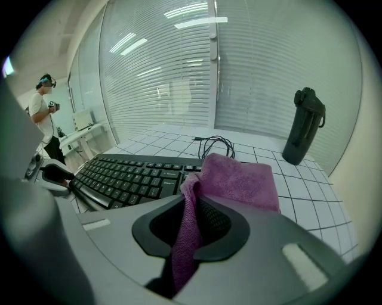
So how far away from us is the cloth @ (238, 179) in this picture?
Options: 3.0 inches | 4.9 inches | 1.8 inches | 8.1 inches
4.9 inches
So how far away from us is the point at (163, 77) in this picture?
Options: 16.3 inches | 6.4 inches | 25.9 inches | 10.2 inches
16.3 inches
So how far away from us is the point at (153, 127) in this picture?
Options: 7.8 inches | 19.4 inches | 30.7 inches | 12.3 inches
19.4 inches
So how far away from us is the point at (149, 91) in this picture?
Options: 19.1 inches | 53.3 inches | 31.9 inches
19.1 inches
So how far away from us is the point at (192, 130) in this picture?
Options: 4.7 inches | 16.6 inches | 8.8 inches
16.6 inches
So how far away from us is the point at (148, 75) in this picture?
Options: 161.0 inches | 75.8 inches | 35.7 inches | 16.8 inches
16.8 inches
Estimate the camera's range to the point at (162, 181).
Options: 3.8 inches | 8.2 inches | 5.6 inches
5.6 inches
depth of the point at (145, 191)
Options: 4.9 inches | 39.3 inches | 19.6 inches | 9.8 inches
4.9 inches
